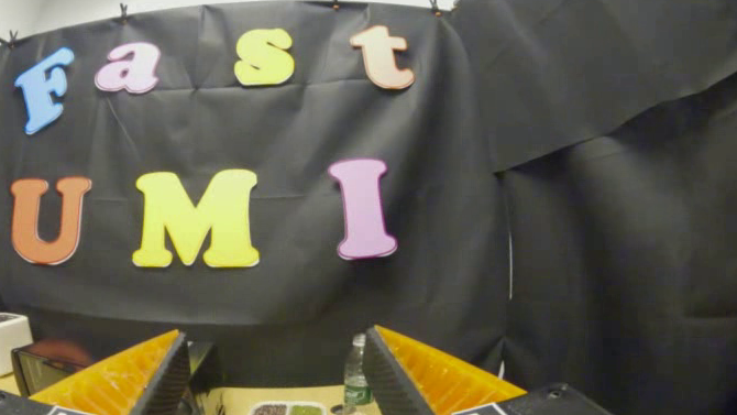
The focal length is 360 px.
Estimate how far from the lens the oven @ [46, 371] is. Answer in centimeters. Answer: 33 centimeters
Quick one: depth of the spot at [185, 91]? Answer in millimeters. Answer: 924 millimeters
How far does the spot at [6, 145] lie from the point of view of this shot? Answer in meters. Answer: 0.67 meters
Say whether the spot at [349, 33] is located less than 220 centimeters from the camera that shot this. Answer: Yep
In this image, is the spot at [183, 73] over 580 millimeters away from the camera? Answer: Yep
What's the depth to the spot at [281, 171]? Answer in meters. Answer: 1.00 meters
